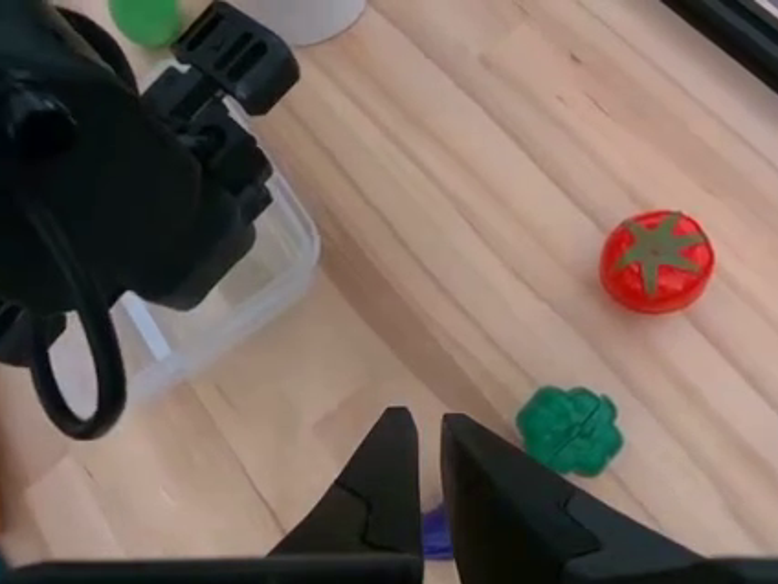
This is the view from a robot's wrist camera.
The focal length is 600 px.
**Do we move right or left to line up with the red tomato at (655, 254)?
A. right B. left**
A

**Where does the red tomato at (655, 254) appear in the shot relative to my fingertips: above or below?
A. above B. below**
A

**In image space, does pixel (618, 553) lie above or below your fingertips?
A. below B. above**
A

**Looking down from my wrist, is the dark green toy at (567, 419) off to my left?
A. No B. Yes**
A

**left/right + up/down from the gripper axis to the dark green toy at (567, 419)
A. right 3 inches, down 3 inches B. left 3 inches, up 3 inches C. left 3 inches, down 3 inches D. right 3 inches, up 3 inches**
A

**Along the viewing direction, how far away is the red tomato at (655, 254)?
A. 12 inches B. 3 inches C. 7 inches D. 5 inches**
A

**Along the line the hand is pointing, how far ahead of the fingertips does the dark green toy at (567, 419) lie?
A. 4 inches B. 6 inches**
B

